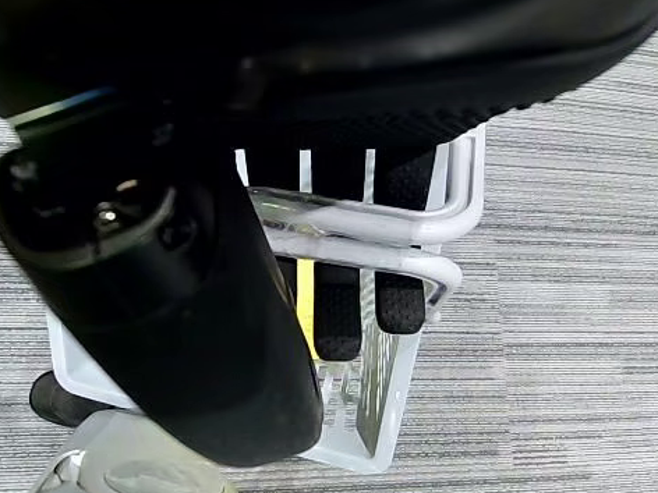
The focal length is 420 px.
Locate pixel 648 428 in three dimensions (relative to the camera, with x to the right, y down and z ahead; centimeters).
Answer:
(48.0, 27.4, 63.6)

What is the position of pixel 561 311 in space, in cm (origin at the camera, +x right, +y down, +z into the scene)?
(35.2, 9.9, 65.3)

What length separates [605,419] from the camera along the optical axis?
24.62 inches

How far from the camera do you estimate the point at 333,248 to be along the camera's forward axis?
0.356ft

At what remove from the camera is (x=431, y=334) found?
1.984 ft

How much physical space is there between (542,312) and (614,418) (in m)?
0.187

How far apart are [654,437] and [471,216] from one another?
74.3cm

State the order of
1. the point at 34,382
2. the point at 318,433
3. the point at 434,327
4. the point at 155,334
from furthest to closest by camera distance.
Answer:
the point at 434,327 → the point at 34,382 → the point at 318,433 → the point at 155,334

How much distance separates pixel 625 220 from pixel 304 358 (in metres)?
0.805

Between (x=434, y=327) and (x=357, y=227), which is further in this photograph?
(x=434, y=327)

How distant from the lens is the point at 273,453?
0.084 m

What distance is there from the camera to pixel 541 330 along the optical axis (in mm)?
640

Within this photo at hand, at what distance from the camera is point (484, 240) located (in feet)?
2.155

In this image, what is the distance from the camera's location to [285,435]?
7.9 cm

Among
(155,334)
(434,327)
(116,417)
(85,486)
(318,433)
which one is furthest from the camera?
(434,327)

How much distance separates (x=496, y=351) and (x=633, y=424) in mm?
238

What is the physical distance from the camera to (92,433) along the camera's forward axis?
0.269 meters

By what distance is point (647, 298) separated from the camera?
0.689 meters

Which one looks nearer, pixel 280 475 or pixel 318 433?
pixel 318 433

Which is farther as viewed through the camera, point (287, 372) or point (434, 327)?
point (434, 327)

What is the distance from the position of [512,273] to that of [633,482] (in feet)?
1.151

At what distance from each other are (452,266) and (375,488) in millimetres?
528

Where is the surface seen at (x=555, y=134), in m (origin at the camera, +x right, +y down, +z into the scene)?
(0.370, -0.183, 0.730)
